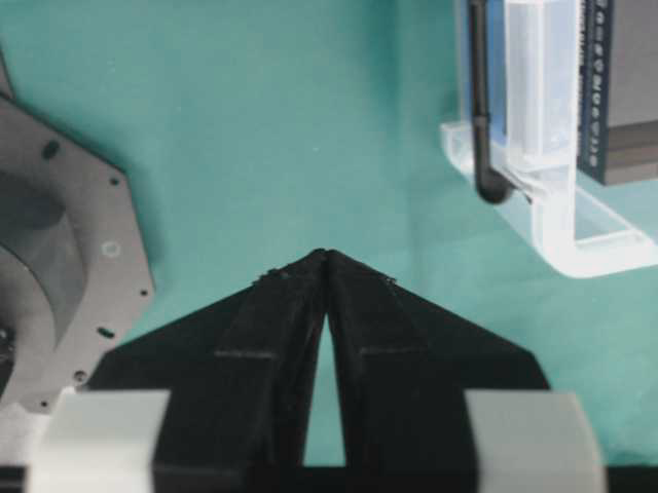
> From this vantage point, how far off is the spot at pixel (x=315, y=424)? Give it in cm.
52.7 cm
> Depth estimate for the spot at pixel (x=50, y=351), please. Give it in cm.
38.1 cm
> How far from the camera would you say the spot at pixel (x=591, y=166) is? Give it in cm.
35.9 cm
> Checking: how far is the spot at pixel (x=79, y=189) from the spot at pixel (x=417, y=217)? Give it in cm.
22.7 cm
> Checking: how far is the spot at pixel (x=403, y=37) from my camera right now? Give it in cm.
41.2 cm
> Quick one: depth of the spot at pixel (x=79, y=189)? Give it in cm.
41.0 cm
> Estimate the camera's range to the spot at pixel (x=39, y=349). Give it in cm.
36.9 cm
